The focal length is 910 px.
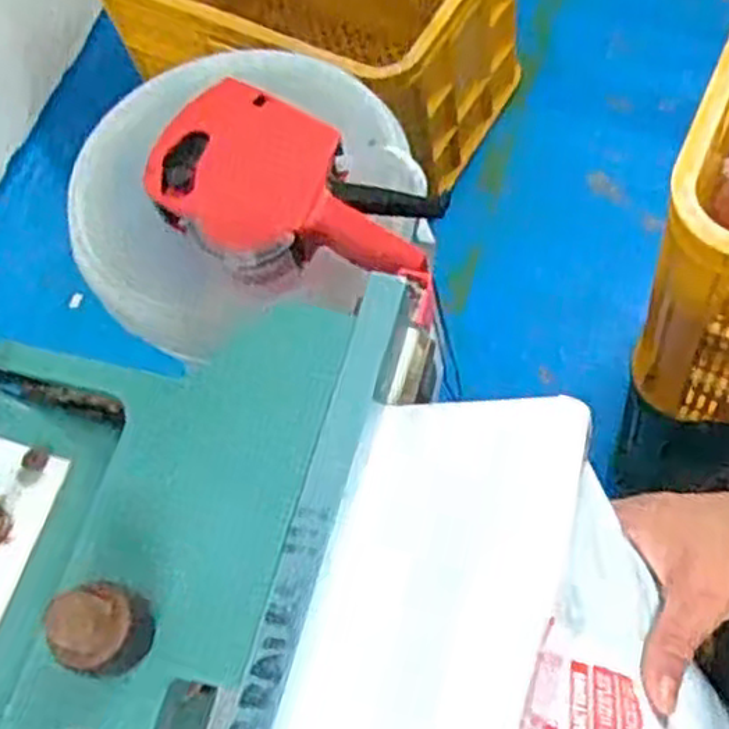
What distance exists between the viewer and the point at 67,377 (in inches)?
16.51

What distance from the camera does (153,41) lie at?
1219mm

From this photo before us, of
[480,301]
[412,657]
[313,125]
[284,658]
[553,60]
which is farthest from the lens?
[553,60]

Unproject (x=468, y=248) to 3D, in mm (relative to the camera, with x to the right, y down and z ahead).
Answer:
(153, -169, 1304)

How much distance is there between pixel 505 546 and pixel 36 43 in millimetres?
1211

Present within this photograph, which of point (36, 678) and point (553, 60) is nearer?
point (36, 678)

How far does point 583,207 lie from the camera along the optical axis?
52.91 inches

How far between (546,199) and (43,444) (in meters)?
1.06

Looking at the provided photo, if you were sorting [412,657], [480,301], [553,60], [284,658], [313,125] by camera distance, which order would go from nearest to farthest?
[284,658] < [412,657] < [313,125] < [480,301] < [553,60]

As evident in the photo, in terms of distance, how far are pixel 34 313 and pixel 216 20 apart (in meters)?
0.47

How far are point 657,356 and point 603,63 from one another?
0.78m

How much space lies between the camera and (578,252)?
51.68 inches

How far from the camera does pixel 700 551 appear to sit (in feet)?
1.35

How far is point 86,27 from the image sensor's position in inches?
53.32

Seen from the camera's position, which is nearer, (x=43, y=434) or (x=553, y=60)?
(x=43, y=434)

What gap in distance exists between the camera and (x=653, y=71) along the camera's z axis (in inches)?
53.83

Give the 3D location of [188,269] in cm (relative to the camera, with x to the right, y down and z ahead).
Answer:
(-12.8, -7.2, 69.6)

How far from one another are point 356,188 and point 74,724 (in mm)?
413

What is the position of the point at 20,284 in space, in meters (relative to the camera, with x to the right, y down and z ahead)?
(-0.469, -0.112, 1.319)

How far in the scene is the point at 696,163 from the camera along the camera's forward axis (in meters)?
0.62

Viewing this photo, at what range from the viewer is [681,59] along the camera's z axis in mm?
1384

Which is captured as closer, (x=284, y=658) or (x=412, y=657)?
(x=284, y=658)

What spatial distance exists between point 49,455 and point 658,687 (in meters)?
0.28
